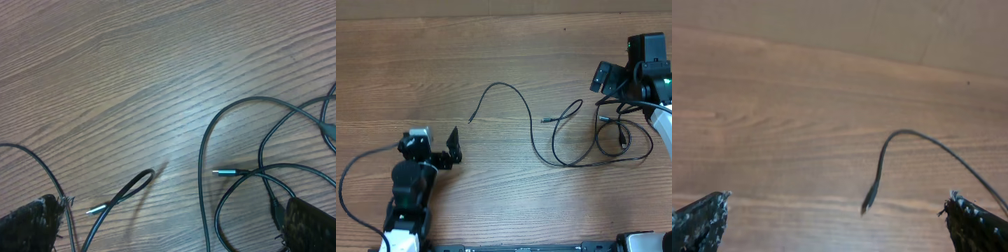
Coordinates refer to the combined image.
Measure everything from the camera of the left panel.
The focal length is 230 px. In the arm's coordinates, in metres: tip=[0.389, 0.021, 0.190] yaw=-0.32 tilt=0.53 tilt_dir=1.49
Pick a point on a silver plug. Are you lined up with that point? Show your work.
Silver plug: at (223, 171)
Where the gripper would land: (197, 166)
Offset right in the image ~ 0.032 m
Offset up in the image ~ -0.005 m
Image right, in the arm's axes = (cos(yaw), sin(yaw)) = (cos(-0.32), sin(-0.32)) = (0.949, -0.315)
Image up, in the arm's axes = (-sin(yaw), cos(yaw)) = (0.315, 0.949)
Move = offset right * image right + offset up * image up = 0.032 * (0.949, -0.315) + (-0.005) * (0.315, 0.949) = (0.029, -0.015) m
Goal = tip + move = (0.389, 0.021) + (0.029, -0.015) = (0.418, 0.006) m
Distance to move = sqrt(0.029**2 + (-0.015)**2) = 0.033 m
Lined up (within 0.02 m)? 0.033 >= 0.02, so no
